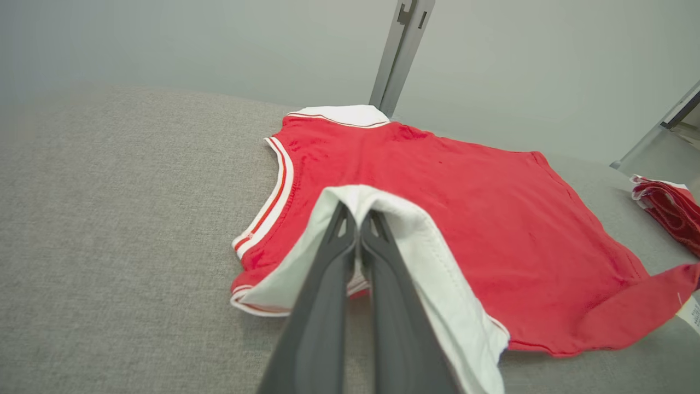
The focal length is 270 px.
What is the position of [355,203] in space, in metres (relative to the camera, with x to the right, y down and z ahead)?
(0.002, 0.005, 0.088)

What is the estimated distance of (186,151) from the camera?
0.267 m

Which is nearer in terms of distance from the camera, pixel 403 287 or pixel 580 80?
pixel 403 287

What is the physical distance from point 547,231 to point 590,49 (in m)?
0.697

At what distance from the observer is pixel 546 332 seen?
208mm

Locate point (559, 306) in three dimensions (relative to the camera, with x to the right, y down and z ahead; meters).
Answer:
(0.186, 0.105, 0.229)

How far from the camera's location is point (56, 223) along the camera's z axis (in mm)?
185

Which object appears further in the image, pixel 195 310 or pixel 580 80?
pixel 580 80

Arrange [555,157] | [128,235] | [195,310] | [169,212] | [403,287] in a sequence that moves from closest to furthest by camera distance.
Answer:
[403,287], [195,310], [128,235], [169,212], [555,157]

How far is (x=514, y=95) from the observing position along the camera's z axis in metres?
0.741

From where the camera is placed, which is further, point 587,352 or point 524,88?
point 524,88

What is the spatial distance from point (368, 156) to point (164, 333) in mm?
249

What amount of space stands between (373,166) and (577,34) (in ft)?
2.409

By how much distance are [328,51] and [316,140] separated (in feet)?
1.294

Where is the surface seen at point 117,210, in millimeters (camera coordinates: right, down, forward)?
(-184, 18, 203)

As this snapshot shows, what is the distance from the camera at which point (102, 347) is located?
0.472 ft

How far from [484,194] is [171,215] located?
328 millimetres

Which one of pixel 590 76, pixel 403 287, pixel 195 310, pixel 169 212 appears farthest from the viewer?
pixel 590 76

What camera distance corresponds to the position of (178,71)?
601 millimetres

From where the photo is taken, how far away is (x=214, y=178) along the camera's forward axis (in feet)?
0.814

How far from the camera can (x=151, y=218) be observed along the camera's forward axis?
205 mm

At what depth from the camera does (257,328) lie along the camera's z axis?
16.9 cm

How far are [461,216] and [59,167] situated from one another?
38.5 centimetres
